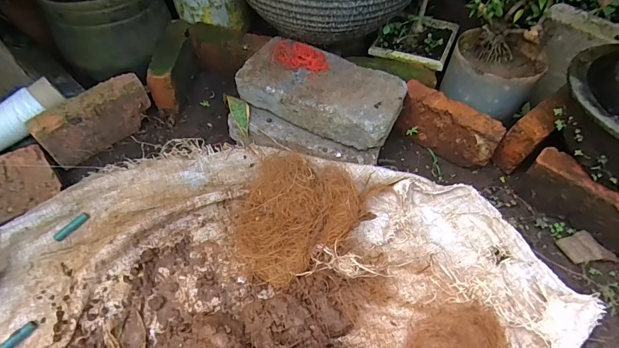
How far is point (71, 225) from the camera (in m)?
0.602
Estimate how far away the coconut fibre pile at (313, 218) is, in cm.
58.1
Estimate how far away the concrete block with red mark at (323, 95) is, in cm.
65.6
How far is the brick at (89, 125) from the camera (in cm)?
66.7
